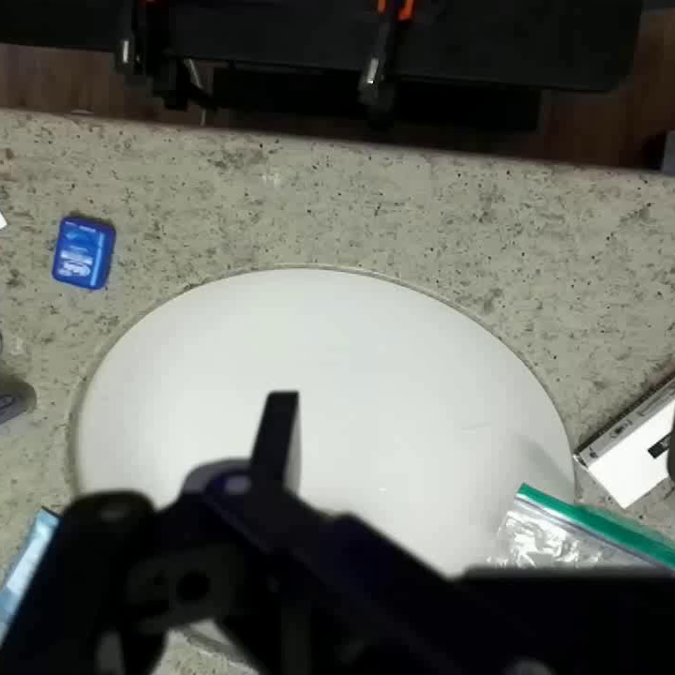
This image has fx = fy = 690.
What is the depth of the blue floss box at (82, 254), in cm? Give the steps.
Real span ~ 5.2 cm
Edges: (76, 285), (90, 220)
Apparent span = sqrt((90 - 76)**2 + (285 - 220)**2) = 66 px
Depth = focal length * real span / apparent span = 690 * 5.2 / 66 = 54.4 cm
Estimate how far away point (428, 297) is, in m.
0.549
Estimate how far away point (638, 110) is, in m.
1.364
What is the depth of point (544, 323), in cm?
54.2
